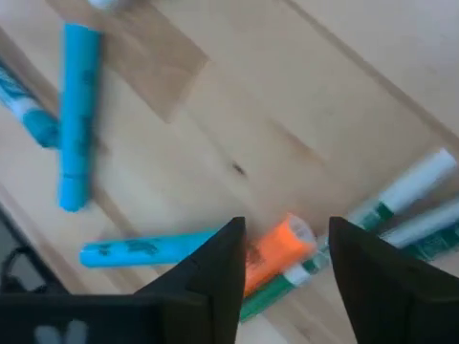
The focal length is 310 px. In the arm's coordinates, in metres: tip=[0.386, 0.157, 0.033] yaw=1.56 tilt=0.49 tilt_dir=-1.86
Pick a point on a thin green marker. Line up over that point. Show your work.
Thin green marker: pixel (433, 168)
Where the gripper would land: (320, 195)
Gap right in the image ≈ 0.045 m
Gap up in the image ≈ 0.018 m
Image right, in the arm's axes = (cos(yaw), sin(yaw)) = (cos(1.56), sin(1.56)) = (0.011, 1.000)
Image up, in the arm's axes = (-sin(yaw), cos(yaw)) = (-1.000, 0.011)
Move = gap right × image right + gap up × image up = 0.045 × (0.011, 1.000) + 0.018 × (-1.000, 0.011) = (-0.018, 0.045) m
New position = tip + move = (0.386, 0.157) + (-0.018, 0.045) = (0.368, 0.202) m
Length of the move = √((-0.018)² + 0.045²) = 0.048 m
Already lined up (within 0.02 m)? 0.048 ≥ 0.02, so no
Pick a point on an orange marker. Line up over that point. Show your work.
Orange marker: pixel (287, 245)
Where the gripper would land: (320, 195)
Gap right in the image ≈ -0.010 m
Gap up in the image ≈ -0.020 m
Image right, in the arm's axes = (cos(yaw), sin(yaw)) = (cos(1.56), sin(1.56)) = (0.011, 1.000)
Image up, in the arm's axes = (-sin(yaw), cos(yaw)) = (-1.000, 0.011)
Move = gap right × image right + gap up × image up = -0.010 × (0.011, 1.000) + (-0.020) × (-1.000, 0.011) = (0.020, -0.010) m
New position = tip + move = (0.386, 0.157) + (0.020, -0.010) = (0.406, 0.147) m
Length of the move = √(0.020² + (-0.010)²) = 0.022 m
Already lined up (within 0.02 m)? 0.022 ≥ 0.02, so no
